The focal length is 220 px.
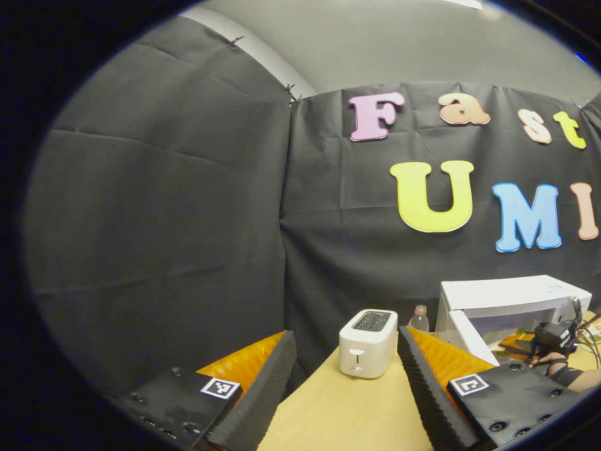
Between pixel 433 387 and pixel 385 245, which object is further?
pixel 385 245

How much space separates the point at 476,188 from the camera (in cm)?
64.7

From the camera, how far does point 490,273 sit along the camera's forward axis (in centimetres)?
58.0

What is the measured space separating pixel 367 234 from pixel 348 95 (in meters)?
0.935

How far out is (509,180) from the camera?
0.574 m

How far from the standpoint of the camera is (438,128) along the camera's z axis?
2.478 ft

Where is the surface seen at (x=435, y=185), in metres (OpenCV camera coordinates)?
(0.532, -0.193, 0.735)

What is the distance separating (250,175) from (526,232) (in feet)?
3.952

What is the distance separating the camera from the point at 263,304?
831mm

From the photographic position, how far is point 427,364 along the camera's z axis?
0.074m

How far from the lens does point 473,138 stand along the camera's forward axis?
26.01 inches

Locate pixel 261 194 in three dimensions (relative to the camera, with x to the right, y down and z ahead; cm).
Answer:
(-17.4, -14.9, 92.6)

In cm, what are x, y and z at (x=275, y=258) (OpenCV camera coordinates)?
(-11.3, 16.2, 93.2)

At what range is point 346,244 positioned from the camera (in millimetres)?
861

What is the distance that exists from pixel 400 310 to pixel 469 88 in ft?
4.462

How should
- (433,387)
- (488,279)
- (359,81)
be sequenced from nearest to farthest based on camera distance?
1. (433,387)
2. (488,279)
3. (359,81)

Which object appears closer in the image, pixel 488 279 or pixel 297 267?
pixel 488 279

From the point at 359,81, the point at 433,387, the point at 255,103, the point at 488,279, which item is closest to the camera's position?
the point at 433,387

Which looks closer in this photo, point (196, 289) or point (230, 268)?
point (196, 289)

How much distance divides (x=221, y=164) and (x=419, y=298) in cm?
96.5

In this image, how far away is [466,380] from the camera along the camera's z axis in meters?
0.046

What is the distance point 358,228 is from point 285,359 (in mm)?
777

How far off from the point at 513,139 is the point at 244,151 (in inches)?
49.08
